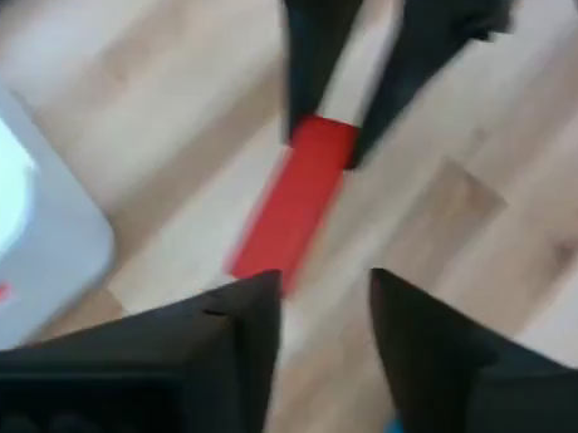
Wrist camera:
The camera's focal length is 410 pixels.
Of the bar at pixel (293, 202) and the spot at pixel (235, 308), which one is farther from the camera?
A) the bar at pixel (293, 202)
B) the spot at pixel (235, 308)
A
Of the spot at pixel (488, 90) and the spot at pixel (468, 298), which one is farther from the camera?
A) the spot at pixel (468, 298)
B) the spot at pixel (488, 90)
B
What is the distance between the camera and the spot at pixel (331, 221)?
A) 0.128 m
B) 0.224 m
B
In this image, is the spot at pixel (187, 188) over 0.1 m away from the camera?
A) Yes
B) No
A
Tell me the distance from the viewpoint to the spot at pixel (398, 160).
A) 0.105 m
B) 1.101 m
C) 0.503 m
D) 0.230 m
D
Could you estimate how far the spot at pixel (97, 280) is from the camera?
A) 0.155 m
B) 0.070 m
C) 0.104 m
D) 0.230 m
D
So how far is the bar at pixel (293, 202) from the spot at pixel (187, 188)?
A) 0.106 m
B) 0.161 m
A
